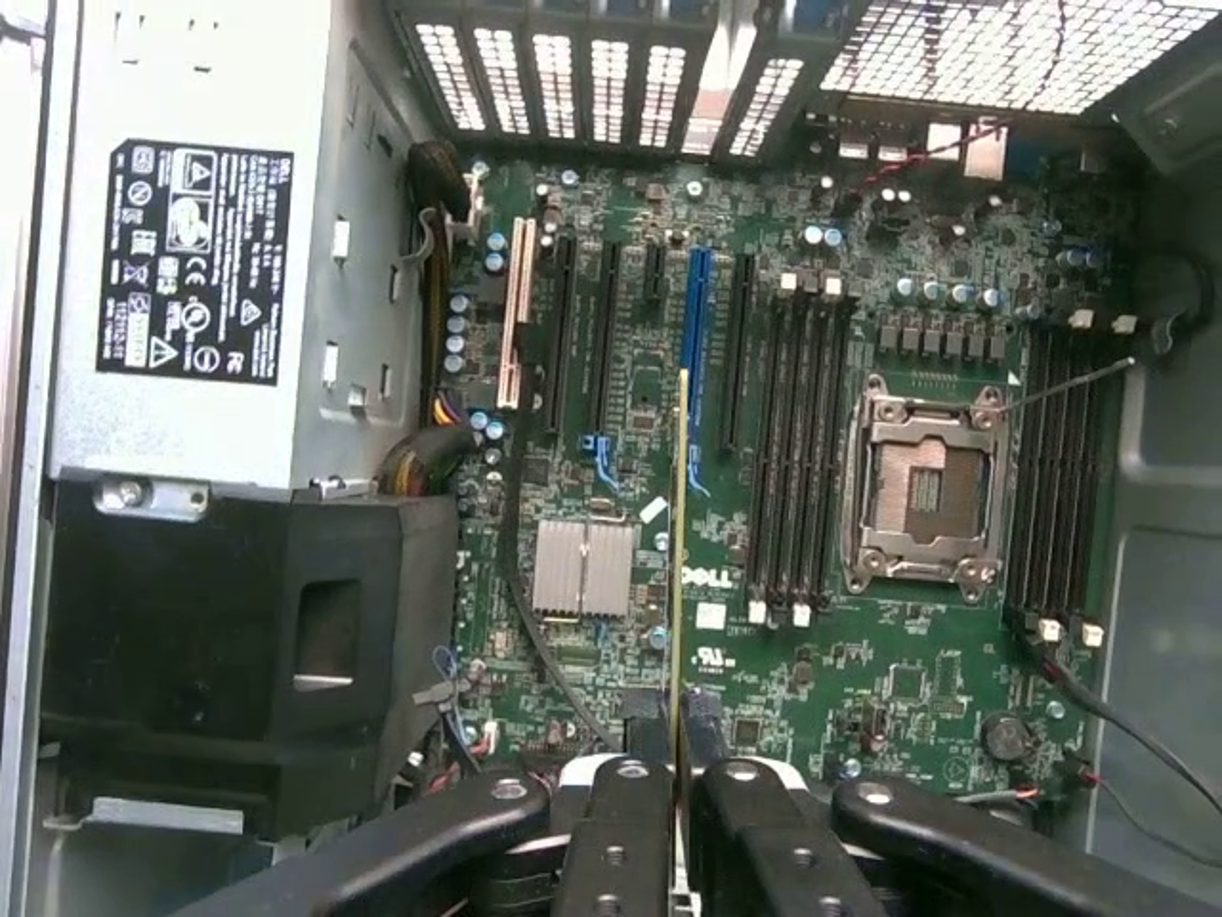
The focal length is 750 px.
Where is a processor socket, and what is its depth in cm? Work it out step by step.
Pixel: (927, 459)
Endpoints: (918, 577), (932, 402)
Span in pixels = √((932 - 918)² + (577 - 402)²) = 176 px
Actual span ≈ 8.2 cm
Depth = focal length · actual span / span in pixels = 750 · 8.2 / 176 = 34.9 cm
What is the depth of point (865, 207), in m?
0.353
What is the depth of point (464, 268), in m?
0.351
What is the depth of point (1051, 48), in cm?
27.1
